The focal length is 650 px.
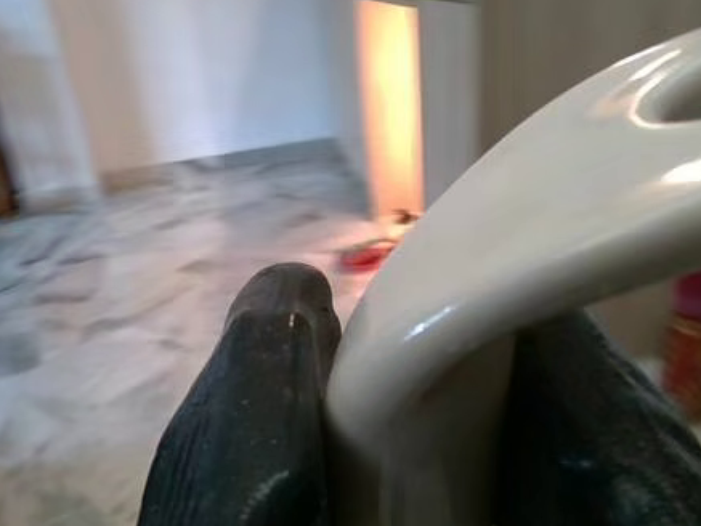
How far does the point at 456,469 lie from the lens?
0.068 metres

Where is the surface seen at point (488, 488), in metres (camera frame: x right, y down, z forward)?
(0.016, 0.026, 0.074)

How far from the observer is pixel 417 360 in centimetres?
6.0

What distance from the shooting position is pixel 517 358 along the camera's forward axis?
2.82 inches

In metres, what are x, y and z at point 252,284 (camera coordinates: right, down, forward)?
(-0.015, 0.004, 0.102)

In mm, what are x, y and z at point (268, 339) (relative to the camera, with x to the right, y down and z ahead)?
(-9, 8, 68)

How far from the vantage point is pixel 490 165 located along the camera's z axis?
69 millimetres

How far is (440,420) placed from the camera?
6.4 centimetres

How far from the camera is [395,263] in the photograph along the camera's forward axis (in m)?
0.069

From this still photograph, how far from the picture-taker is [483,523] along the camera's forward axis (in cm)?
7.7

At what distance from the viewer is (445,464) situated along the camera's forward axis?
0.220 feet

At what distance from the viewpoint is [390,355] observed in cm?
6.1
